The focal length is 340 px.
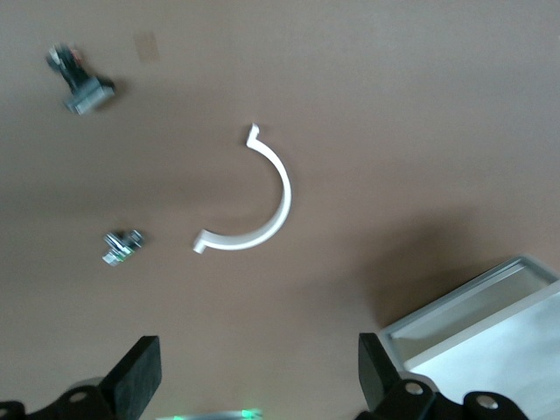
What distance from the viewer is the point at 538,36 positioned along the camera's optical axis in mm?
426

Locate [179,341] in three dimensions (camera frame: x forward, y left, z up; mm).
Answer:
(570, 174, -215)

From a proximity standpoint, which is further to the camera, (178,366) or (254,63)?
(178,366)

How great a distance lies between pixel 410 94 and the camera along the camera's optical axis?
43.8 cm

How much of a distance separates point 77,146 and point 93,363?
0.37m

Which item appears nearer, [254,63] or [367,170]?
[254,63]

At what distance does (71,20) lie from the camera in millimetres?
361

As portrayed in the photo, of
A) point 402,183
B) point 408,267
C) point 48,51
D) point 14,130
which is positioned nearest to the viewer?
point 48,51

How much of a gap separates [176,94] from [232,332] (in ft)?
1.27

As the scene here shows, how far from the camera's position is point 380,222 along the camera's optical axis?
1.692 ft

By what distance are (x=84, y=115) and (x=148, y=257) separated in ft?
0.68

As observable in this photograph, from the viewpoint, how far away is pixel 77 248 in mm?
475

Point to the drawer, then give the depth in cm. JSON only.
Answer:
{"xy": [491, 323], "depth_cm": 51.6}

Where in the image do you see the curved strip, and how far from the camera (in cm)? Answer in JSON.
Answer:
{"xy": [286, 203], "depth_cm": 47.1}

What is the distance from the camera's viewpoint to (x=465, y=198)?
1.691 feet

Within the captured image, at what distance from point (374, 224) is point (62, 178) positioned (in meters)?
0.43

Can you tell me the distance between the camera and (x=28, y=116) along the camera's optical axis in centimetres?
39.6

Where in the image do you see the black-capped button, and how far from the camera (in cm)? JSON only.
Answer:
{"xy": [83, 83], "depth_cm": 37.3}

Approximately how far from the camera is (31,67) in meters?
0.38

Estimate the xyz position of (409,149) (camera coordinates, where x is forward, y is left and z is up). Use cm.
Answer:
(47.0, -17.7, 9.0)
